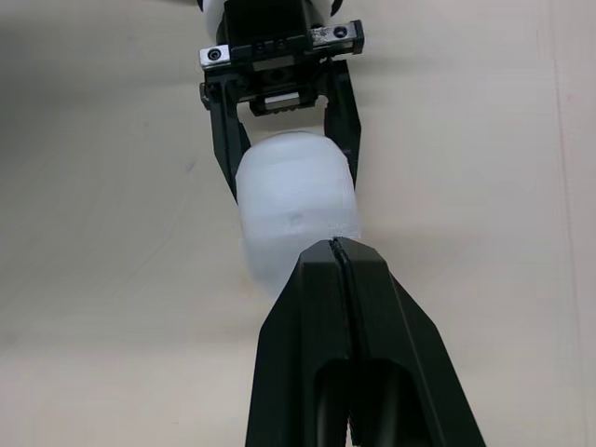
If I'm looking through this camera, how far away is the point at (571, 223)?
248 mm
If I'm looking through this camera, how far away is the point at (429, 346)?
63 mm
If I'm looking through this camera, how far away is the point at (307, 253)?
82 mm
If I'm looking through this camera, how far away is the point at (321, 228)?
117 mm
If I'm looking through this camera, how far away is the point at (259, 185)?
127 mm
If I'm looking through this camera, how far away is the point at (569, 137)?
254 mm
